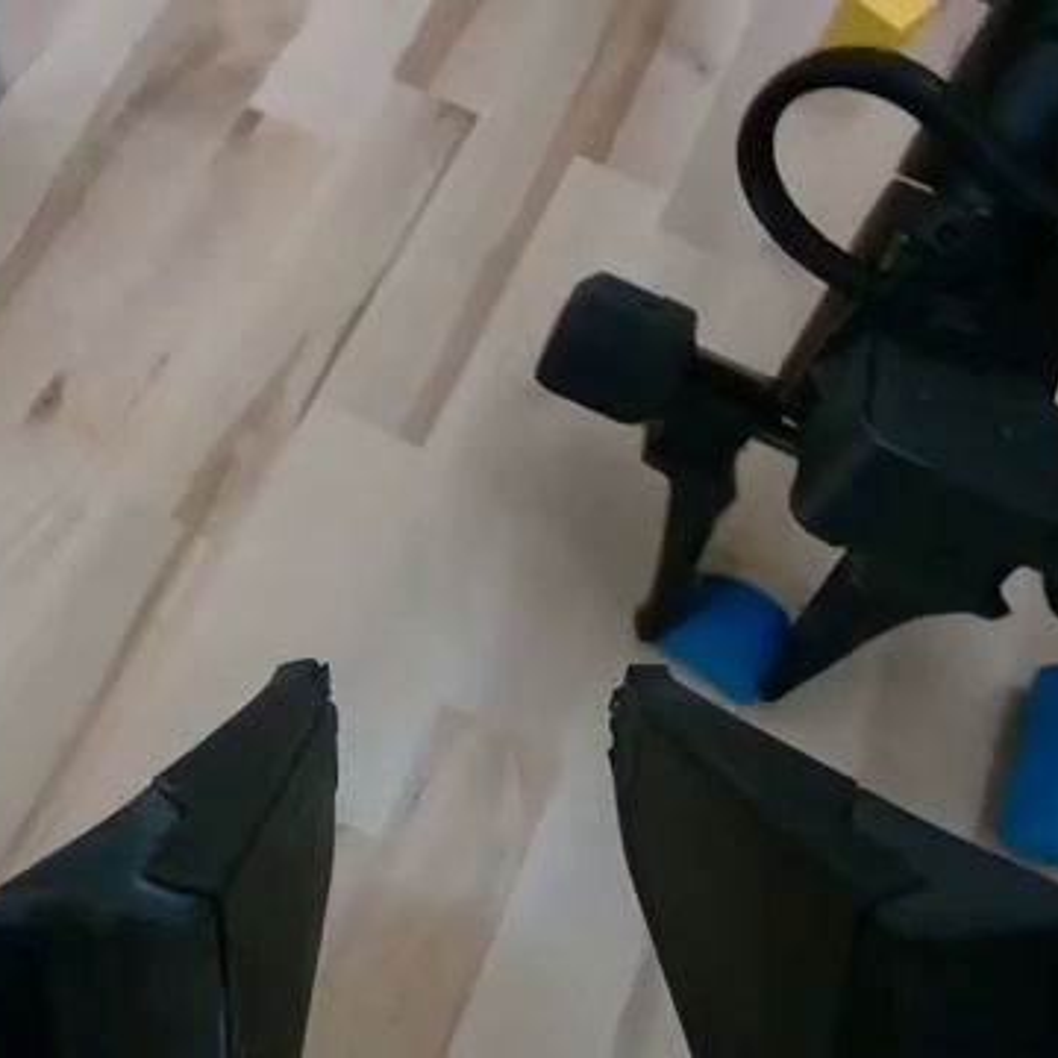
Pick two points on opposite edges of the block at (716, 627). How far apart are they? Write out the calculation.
Real span ≈ 3.4 cm
Edges: (685, 608), (772, 662)
Apparent span = sqrt((772 - 685)^2 + (662 - 608)^2) = 102 px
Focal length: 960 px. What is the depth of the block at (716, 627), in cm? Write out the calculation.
Depth = focal length * real span / apparent span = 960 * 3.4 / 102 = 32.0 cm
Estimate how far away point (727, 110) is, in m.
0.416
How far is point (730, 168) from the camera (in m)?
0.403
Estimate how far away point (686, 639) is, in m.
0.322
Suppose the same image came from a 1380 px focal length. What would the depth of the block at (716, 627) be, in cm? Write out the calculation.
Depth = focal length * real span / apparent span = 1380 * 3.4 / 102 = 46.0 cm
